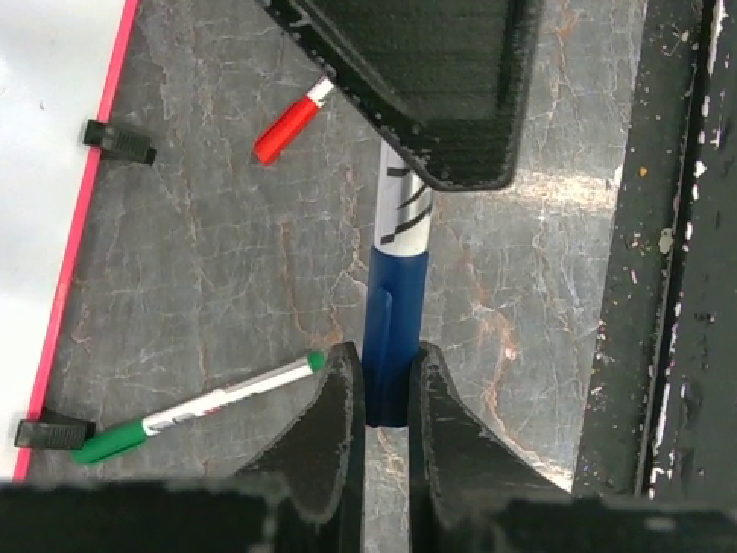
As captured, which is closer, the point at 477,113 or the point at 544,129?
the point at 477,113

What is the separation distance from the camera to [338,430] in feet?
0.307

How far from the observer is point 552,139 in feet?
1.130

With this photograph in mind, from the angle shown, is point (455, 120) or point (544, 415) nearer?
point (455, 120)

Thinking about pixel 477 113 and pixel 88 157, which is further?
pixel 88 157

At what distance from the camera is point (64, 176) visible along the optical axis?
33.3cm

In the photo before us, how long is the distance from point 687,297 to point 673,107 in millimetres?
102

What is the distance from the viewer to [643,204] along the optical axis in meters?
0.343

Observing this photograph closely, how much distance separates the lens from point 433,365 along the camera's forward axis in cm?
12.4

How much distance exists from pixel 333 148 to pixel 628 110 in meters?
0.158

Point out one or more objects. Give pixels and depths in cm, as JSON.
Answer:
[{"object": "blue marker", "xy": [395, 306], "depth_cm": 12.3}]

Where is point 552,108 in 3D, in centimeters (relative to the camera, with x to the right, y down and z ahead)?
(9.8, -8.9, 34.5)

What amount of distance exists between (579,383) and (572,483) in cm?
5.2

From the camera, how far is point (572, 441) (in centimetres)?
33.6

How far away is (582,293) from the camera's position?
0.339m

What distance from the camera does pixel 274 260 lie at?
0.354m

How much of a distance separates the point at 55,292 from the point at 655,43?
0.339 meters

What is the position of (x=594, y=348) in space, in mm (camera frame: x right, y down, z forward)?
(118, 38, 337)
